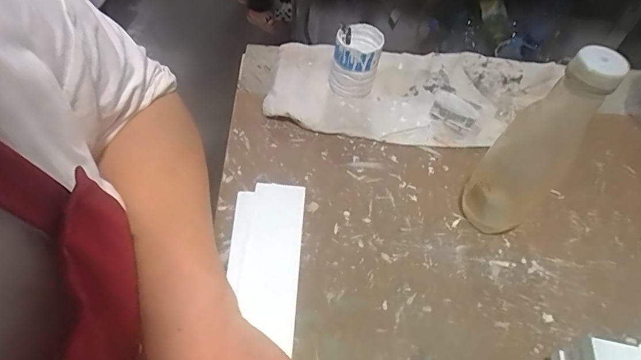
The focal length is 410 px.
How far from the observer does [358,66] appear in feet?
1.904

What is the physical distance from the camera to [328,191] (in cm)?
50.8

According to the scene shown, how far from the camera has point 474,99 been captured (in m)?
0.645

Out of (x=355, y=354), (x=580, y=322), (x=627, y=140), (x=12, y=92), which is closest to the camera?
(x=12, y=92)

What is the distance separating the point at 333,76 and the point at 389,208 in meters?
0.241

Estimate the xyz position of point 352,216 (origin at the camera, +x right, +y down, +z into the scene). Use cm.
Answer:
(3.8, 4.4, 49.1)

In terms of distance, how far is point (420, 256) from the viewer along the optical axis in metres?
0.467

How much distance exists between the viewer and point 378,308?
42.8cm

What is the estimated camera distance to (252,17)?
270.4 cm

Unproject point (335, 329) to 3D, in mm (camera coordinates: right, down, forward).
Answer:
(15, 149, 409)

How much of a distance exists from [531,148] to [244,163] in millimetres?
339

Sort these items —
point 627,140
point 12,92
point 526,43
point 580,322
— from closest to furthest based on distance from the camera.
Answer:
point 12,92 < point 580,322 < point 627,140 < point 526,43

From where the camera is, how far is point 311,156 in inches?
21.69

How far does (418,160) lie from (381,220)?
0.116 metres

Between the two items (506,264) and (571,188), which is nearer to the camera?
(506,264)

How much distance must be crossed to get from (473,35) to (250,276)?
4.777 ft

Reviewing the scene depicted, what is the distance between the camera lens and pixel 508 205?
48.0 centimetres

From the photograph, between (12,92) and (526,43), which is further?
(526,43)

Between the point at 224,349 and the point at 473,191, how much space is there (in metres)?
0.335

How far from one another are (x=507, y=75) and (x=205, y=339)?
634 millimetres

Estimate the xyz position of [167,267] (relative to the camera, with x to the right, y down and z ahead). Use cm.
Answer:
(-8.9, 5.1, 24.0)

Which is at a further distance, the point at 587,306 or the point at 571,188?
the point at 571,188

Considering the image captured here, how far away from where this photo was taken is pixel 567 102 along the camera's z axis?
366 millimetres
